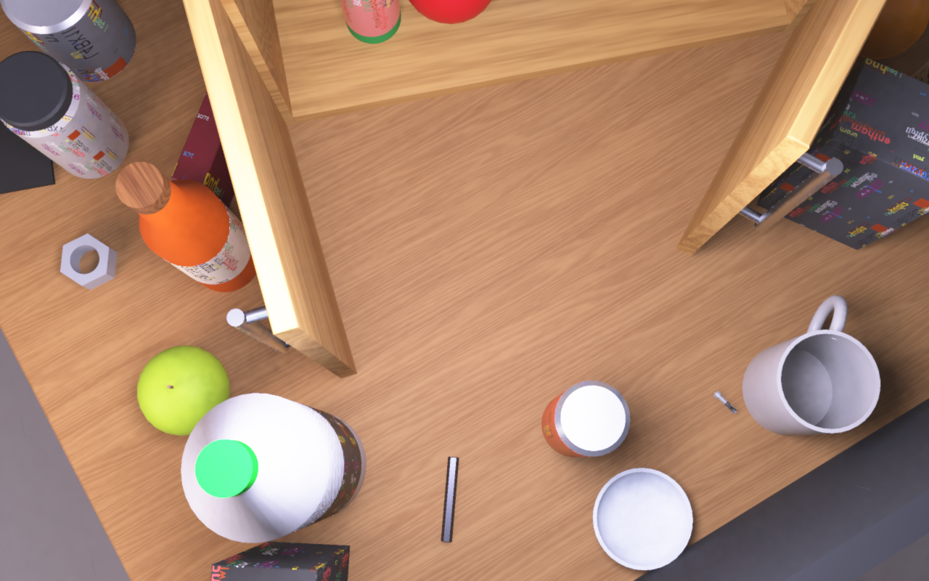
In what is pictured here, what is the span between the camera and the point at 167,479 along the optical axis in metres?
0.83

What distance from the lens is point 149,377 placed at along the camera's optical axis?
30.85 inches

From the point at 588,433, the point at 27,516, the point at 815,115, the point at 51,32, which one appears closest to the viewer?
the point at 815,115

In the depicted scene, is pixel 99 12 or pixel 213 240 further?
pixel 99 12

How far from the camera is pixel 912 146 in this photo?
2.254 ft

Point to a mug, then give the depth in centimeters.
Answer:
[813, 379], 83.9 centimeters

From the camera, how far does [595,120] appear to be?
88.1 centimetres

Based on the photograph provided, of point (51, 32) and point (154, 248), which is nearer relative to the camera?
point (154, 248)

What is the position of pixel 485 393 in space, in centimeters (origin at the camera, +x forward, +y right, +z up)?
(84.2, 1.8, -8.5)

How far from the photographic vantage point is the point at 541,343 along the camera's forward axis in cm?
84.9

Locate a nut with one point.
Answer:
(75, 255)

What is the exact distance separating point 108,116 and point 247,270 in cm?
16.8

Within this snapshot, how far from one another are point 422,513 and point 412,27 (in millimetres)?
414

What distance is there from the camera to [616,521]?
821 mm

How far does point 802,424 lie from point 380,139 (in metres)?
0.42

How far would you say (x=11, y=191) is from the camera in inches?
34.19

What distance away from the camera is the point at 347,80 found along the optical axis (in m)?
0.87

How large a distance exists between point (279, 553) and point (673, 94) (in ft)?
1.65

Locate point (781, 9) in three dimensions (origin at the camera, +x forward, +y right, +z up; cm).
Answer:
(88.1, 27.6, 24.4)
